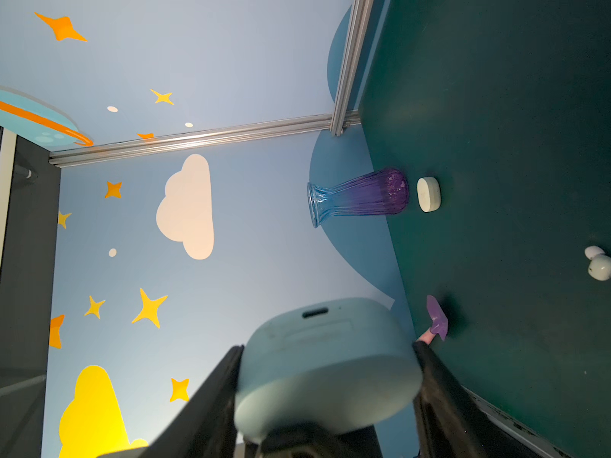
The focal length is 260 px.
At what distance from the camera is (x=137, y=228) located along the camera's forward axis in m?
0.77

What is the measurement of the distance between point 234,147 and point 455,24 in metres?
0.65

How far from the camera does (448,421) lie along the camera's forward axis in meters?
0.08

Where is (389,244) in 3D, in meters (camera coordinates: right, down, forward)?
(0.247, 0.038, 0.736)

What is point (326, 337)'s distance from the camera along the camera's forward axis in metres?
0.08

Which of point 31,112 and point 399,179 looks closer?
point 399,179

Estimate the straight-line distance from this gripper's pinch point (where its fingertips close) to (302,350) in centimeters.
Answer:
3.0

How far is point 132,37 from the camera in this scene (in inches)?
20.32

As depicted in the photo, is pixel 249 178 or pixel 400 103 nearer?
pixel 400 103

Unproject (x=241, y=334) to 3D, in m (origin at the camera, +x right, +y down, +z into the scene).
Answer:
(-0.170, 0.265, 0.723)

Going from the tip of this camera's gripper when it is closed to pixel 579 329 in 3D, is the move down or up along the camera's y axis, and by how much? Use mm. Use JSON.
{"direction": "down", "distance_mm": 49}

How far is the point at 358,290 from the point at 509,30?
23.64 inches

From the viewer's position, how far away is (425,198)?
0.45 meters

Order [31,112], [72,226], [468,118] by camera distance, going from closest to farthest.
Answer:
1. [468,118]
2. [31,112]
3. [72,226]

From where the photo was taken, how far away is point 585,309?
0.24 metres

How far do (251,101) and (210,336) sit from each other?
2.024ft

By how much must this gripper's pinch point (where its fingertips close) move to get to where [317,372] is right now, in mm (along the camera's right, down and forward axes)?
(-6, -10, -26)

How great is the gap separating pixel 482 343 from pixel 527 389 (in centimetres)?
7.5

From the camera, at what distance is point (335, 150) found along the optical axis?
82.0cm

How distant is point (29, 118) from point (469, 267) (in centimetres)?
103.8

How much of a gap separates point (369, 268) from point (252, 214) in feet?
1.23

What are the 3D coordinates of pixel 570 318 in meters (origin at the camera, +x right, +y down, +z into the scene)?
(0.274, 0.087, 0.257)

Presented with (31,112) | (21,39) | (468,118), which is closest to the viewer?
(468,118)

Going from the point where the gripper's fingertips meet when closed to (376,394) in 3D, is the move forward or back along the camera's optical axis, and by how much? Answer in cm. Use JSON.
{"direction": "back", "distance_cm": 2.0}

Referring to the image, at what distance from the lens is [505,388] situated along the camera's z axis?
14.46 inches

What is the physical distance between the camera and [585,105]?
207mm

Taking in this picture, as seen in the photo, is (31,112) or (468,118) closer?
(468,118)
